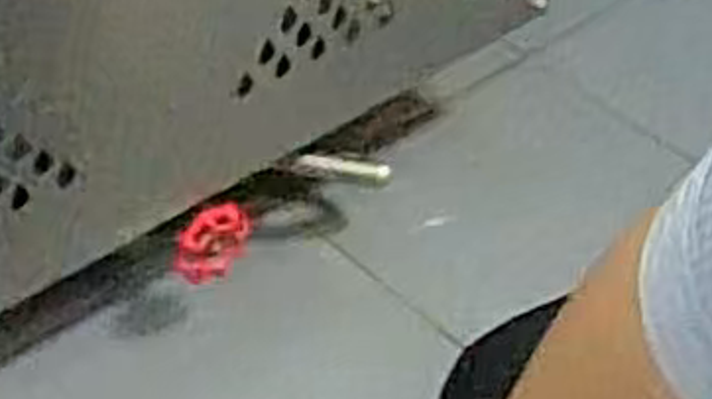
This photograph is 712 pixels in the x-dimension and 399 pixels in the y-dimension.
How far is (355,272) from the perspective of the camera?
38.62 inches

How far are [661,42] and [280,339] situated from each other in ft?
1.470

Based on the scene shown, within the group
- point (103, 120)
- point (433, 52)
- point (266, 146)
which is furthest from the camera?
point (433, 52)

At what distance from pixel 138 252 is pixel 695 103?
1.719ft

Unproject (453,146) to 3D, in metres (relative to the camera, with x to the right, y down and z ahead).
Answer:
(0.075, -0.041, 1.083)

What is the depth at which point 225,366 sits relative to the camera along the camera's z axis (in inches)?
35.93

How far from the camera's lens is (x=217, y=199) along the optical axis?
826 mm

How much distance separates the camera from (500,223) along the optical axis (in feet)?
3.374

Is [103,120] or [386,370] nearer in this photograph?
[103,120]

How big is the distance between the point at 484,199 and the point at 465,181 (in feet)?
0.070

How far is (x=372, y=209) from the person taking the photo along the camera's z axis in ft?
3.325

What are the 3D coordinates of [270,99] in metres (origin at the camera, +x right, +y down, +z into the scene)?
(-0.051, -0.059, 0.808)

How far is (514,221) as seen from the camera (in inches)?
40.49

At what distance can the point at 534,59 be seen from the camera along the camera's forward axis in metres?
1.149

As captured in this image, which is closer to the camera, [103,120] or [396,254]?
[103,120]

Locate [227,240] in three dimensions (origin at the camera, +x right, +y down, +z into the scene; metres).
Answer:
(-0.079, 0.025, 0.835)

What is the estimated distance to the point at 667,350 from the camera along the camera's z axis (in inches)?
12.45

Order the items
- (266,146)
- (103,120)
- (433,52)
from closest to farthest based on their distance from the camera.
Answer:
(103,120) < (266,146) < (433,52)

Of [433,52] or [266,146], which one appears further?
[433,52]

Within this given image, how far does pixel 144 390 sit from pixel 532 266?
0.299m

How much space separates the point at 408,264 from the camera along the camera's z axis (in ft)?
3.262

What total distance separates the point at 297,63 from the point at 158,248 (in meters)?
0.138

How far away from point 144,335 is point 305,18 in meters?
0.251
